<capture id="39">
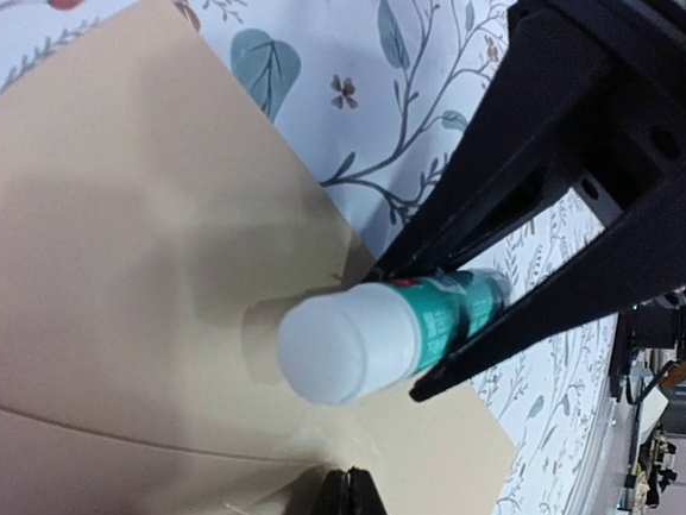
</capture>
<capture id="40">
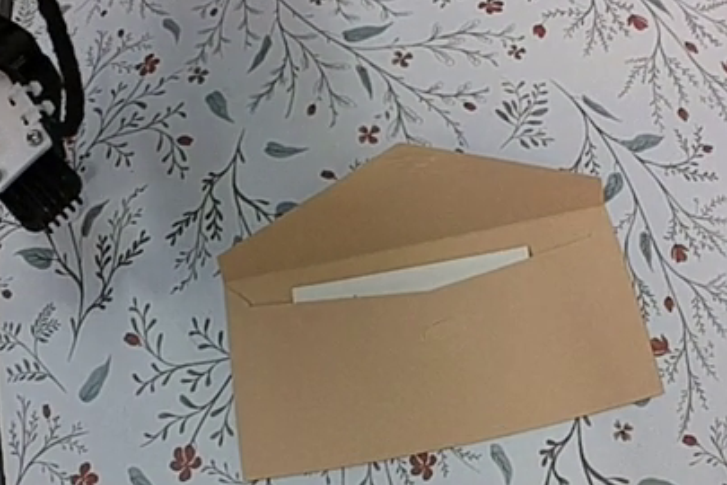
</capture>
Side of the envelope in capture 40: right.
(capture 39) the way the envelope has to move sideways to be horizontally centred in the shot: right.
